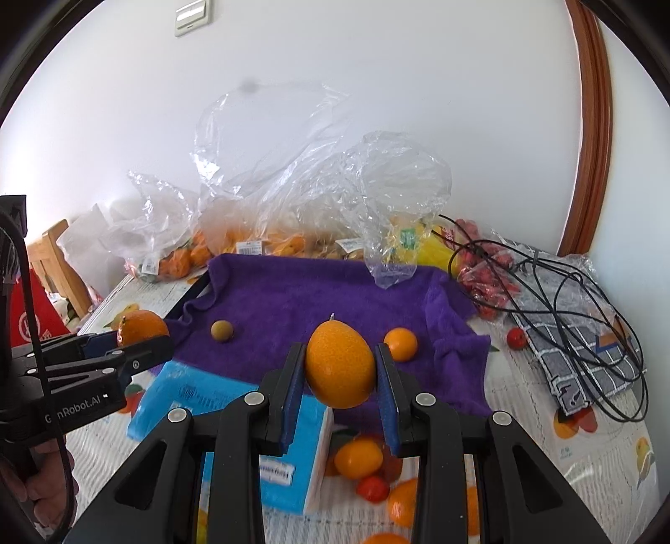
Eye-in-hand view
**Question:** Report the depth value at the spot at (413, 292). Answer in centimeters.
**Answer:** about 33.4 cm

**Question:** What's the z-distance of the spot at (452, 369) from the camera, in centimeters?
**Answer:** about 20.8 cm

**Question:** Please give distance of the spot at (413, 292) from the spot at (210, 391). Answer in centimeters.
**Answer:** about 26.7 cm

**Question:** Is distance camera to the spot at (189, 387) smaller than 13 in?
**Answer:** yep

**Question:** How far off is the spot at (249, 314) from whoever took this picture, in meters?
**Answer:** about 0.317 m

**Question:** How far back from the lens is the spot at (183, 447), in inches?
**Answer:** about 2.0 in

